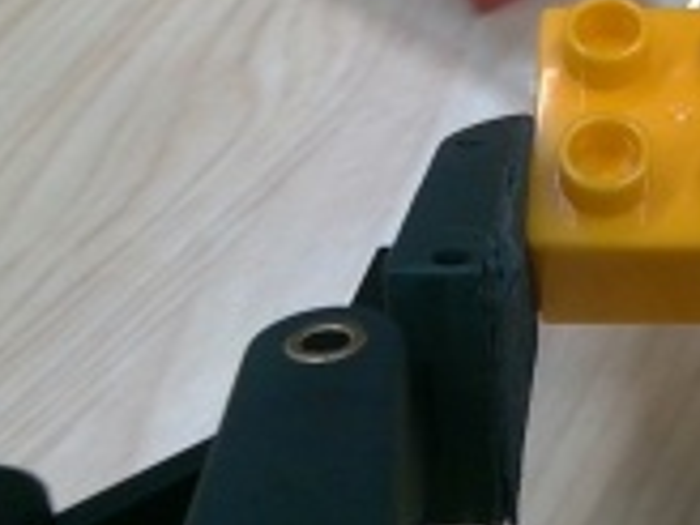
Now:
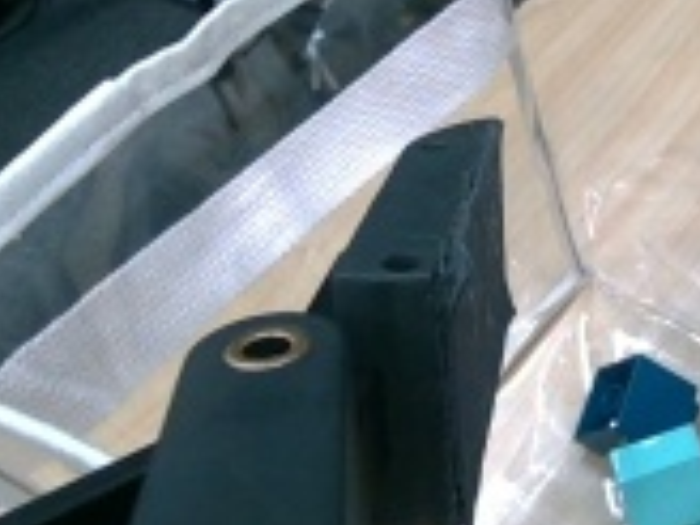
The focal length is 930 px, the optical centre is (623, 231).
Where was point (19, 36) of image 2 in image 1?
out of view
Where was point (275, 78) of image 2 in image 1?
out of view
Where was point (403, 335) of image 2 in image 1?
on the gripper
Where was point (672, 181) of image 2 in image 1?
out of view
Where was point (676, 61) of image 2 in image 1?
out of view
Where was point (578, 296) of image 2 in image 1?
out of view
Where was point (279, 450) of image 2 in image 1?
on the gripper
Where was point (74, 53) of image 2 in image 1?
out of view
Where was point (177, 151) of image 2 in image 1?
out of view
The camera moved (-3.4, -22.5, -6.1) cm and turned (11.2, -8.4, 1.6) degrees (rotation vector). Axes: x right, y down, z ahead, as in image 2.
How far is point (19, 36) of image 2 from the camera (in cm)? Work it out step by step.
Same point in image 1: out of view, so can't triangulate
Depth ≈ 189.5 cm
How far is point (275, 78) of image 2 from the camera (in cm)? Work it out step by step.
Same point in image 1: out of view, so can't triangulate
Depth ≈ 24.1 cm
